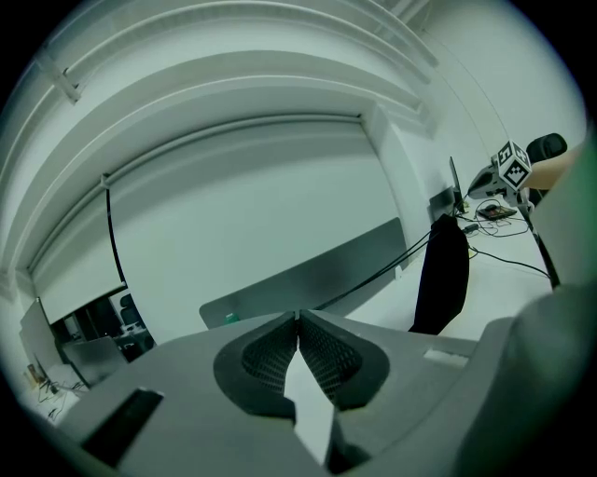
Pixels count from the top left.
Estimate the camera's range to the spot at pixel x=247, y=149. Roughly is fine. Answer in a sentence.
Relative to the camera, the spot at pixel x=247, y=149 sits at a depth of 621mm.
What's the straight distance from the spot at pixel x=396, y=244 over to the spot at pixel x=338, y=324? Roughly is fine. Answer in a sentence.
Measured point to point, the spot at pixel x=396, y=244 and the spot at pixel x=338, y=324 are 606mm apart.
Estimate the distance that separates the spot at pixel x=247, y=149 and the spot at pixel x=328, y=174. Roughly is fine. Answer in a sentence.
The estimated distance from the spot at pixel x=328, y=174 to the spot at pixel x=247, y=149 is 455mm.
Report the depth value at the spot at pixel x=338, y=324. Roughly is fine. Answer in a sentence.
From the lens, the spot at pixel x=338, y=324 is about 81mm away.
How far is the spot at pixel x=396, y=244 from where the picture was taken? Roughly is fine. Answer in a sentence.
From where the picture was taken, the spot at pixel x=396, y=244 is about 537mm away.
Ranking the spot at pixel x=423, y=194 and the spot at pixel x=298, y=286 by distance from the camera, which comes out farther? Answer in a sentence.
For the spot at pixel x=423, y=194 versus the spot at pixel x=298, y=286, the deeper object is the spot at pixel x=423, y=194.
